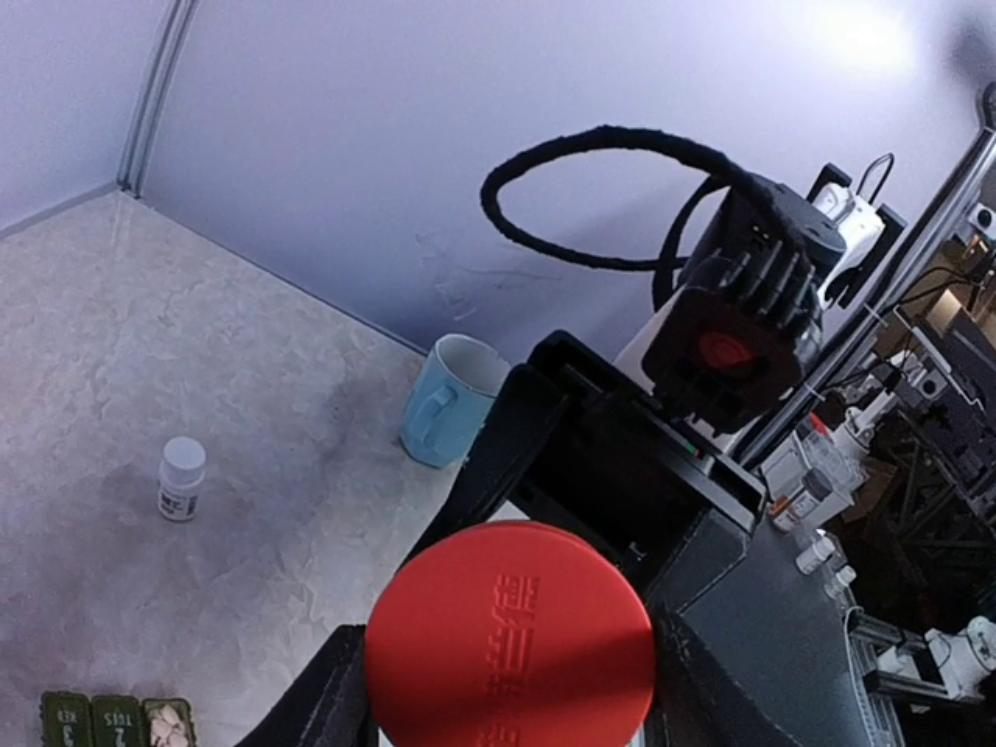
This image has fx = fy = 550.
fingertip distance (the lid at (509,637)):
21 mm
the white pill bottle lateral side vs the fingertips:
Left
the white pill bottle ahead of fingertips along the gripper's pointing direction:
201 mm
